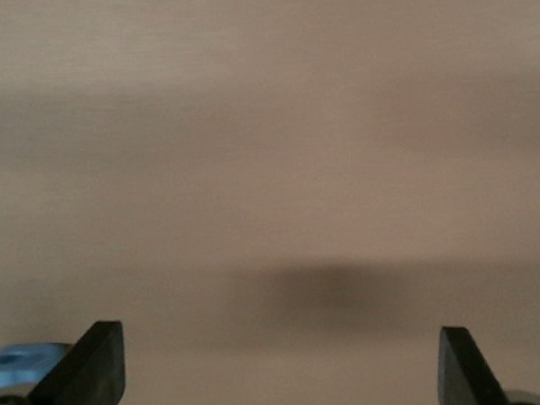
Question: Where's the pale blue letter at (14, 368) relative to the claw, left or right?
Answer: left

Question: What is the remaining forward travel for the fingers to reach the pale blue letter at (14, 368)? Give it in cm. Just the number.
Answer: 4.7

